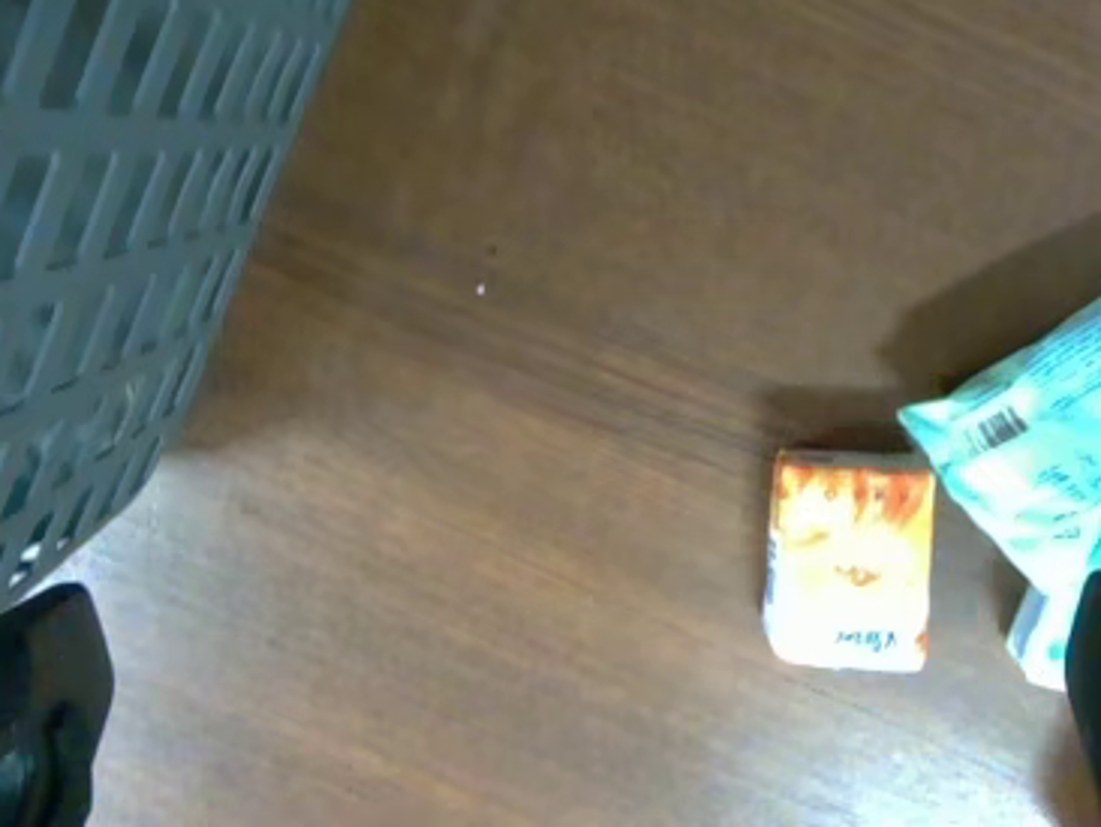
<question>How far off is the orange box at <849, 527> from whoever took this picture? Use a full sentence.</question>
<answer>The orange box at <849, 527> is at a depth of 0.344 metres.</answer>
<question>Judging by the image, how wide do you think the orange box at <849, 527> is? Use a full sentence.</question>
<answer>The estimated width of the orange box at <849, 527> is 0.057 metres.</answer>
